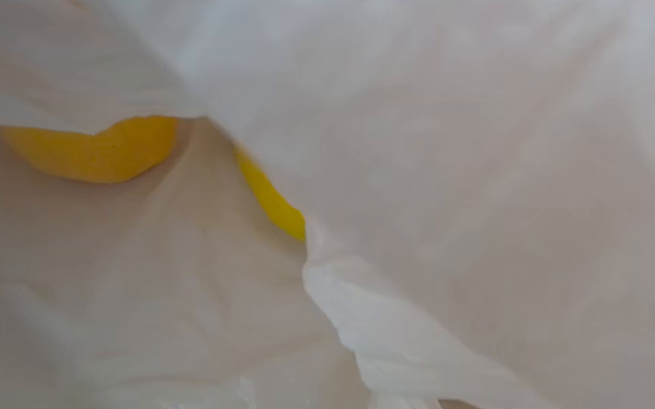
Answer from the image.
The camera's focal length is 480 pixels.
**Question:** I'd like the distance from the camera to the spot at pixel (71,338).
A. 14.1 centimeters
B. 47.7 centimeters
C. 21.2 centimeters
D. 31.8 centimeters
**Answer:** C.

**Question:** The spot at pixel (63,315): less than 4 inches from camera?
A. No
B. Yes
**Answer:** A.

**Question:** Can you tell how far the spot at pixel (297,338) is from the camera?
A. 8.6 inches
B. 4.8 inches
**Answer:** A.

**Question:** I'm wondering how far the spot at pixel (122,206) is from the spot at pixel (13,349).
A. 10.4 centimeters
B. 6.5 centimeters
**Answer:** B.

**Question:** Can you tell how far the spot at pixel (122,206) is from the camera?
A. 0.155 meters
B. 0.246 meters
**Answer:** B.

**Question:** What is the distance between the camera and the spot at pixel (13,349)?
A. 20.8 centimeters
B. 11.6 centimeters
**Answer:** A.

